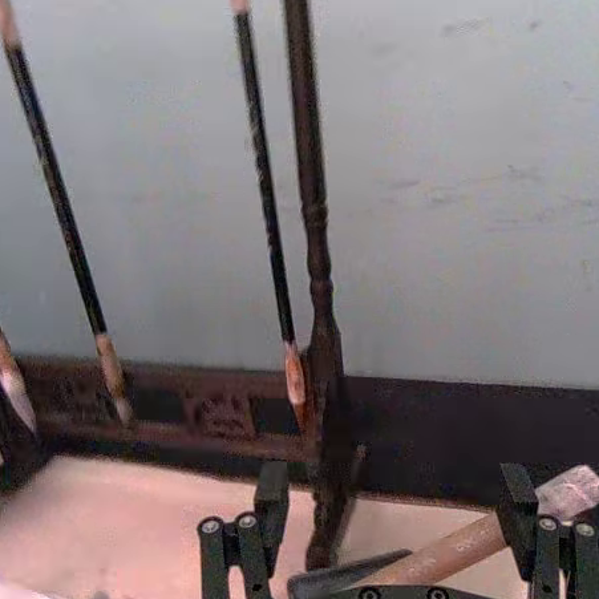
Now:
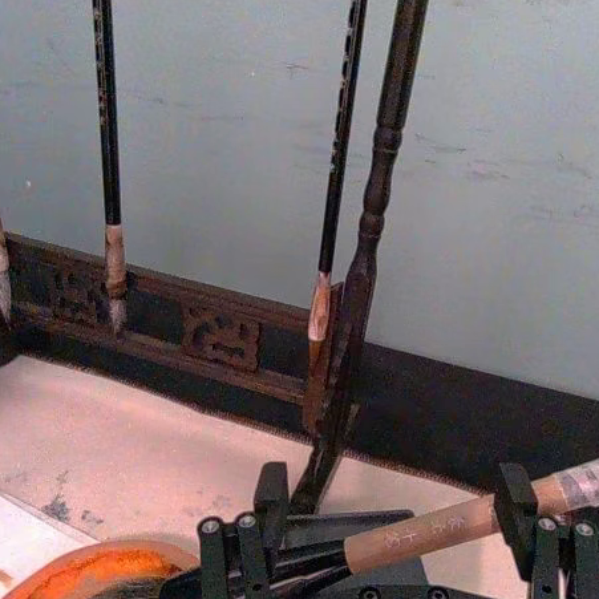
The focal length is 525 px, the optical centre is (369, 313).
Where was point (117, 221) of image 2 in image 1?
[103, 329]
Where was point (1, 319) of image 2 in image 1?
[29, 433]
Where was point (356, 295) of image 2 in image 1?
[323, 355]
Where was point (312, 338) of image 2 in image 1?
[294, 401]
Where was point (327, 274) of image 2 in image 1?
[291, 342]
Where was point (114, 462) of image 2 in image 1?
[147, 545]
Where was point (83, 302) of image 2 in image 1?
[94, 403]
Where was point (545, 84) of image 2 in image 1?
[477, 105]
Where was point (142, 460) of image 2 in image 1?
[172, 537]
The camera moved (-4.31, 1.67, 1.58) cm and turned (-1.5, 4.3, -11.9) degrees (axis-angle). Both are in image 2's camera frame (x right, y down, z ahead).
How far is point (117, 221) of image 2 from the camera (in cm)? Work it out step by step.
Match in image 1: (103, 329)
Lens distortion: small
Without the rotation = (103, 329) rotated by (1.5, -4.3, 11.9) degrees = (55, 254)
Parallax in x = 55 - 117 = -62 px
Pixels from centre = 55 - 369 = -314 px
Depth = (focal length × move right - pixels from centre × move ahead) / parallax = (525 × (-4.31) - (-314) × 1.58) / (-62) = (-2262.75 - (-496.12)) / (-62) = -1766.63 / (-62) = 28.5 cm
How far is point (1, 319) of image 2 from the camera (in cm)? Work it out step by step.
Match in image 1: (29, 433)
Lens distortion: small
Without the rotation = (29, 433) rotated by (1.5, -4.3, 11.9) degrees = (-46, 345)
Parallax in x = -46 - 1 = -47 px
Pixels from centre = -46 - 369 = -415 px
Depth = (focal length × move right - pixels from centre × move ahead) / parallax = (525 × (-4.31) - (-415) × 1.58) / (-47) = (-2262.75 - (-655.7)) / (-47) = -1607.05 / (-47) = 34.2 cm
